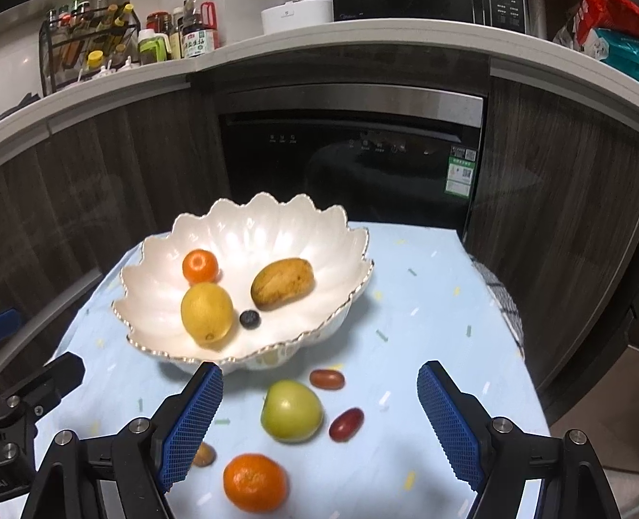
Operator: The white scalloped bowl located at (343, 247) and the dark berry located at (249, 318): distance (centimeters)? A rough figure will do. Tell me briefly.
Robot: It's about 13 cm.
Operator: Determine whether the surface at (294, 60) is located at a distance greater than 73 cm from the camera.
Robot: no
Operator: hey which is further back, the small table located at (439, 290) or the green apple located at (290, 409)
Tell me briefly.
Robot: The small table, by depth.
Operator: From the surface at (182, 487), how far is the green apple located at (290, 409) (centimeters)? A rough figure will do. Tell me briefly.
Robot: approx 12 cm
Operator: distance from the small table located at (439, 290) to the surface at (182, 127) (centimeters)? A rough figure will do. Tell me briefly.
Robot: Roughly 66 cm.
